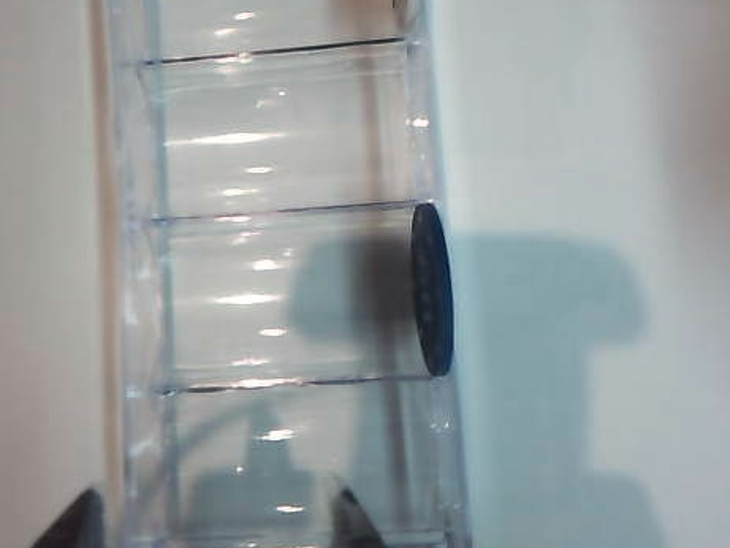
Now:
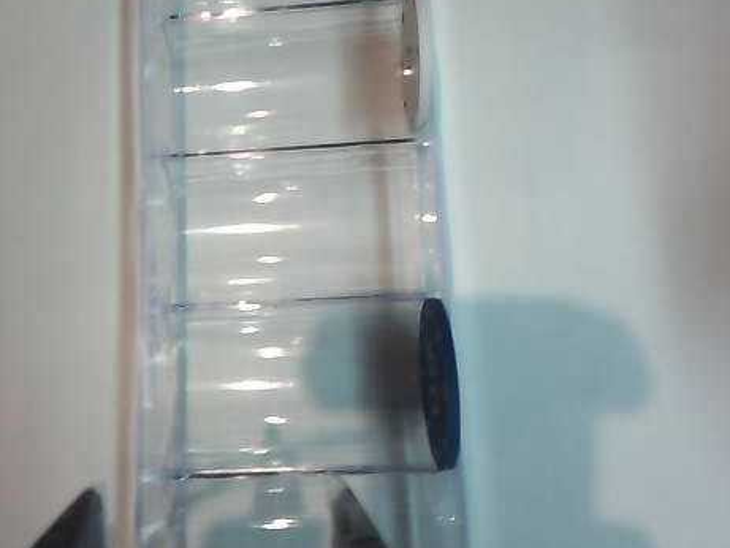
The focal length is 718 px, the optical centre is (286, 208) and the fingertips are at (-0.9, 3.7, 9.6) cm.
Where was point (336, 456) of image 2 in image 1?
[327, 368]
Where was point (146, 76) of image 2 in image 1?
out of view
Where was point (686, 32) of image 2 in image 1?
out of view
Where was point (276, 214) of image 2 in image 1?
[262, 123]
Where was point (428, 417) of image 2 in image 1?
[420, 325]
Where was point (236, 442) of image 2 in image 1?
[225, 357]
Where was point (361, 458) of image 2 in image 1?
[353, 368]
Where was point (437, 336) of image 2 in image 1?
[429, 241]
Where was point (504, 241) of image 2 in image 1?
[498, 147]
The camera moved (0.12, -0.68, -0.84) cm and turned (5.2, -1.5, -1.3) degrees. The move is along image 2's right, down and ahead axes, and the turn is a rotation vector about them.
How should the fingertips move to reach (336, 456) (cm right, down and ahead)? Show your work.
Match in image 1: (327, 368)
Lens distortion: small
Without the rotation = (327, 368) rotated by (-5.2, 1.5, 1.3) degrees = (343, 440)
Disparity in y = 440 - 456 = -16 px
Pixels from centre = 440 - 208 = 232 px
Depth = (focal length · move down - pixels from centre · move ahead) / disparity = (718 · (-0.68) - 232 · (-0.84)) / (-16) = (-488.24 - (-194.88)) / (-16) = -293.36 / (-16) = 18.3 cm
Right of the camera = (x - centre x) · depth / focal length = (336 - 286) · 18.3 / 718 = 1.3 cm
Down from the camera = (y - centre y) · depth / focal length = (456 - 208) · 18.3 / 718 = 6.3 cm
Offset = (right, down, depth) - fingertips = (1.3, 6.3, 18.3) - (-0.9, 3.7, 9.6) = (2.2, 2.6, 8.7) cm
Between the fingers? no
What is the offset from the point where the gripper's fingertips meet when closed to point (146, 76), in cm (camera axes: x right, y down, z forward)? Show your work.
Match in image 1: out of view, so can't triangulate
Depth by eye ≈ 21.2 cm
Right of the camera = (x - centre x) · depth / focal length = (146 - 286) · 21.2 / 718 = -4.1 cm
Down from the camera = (y - centre y) · depth / focal length = (76 - 208) · 21.2 / 718 = -3.9 cm
Offset = (right, down, depth) - fingertips = (-4.1, -3.9, 21.2) - (-0.9, 3.7, 9.6) = (-3.2, -7.6, 11.6) cm
Between the fingers? no
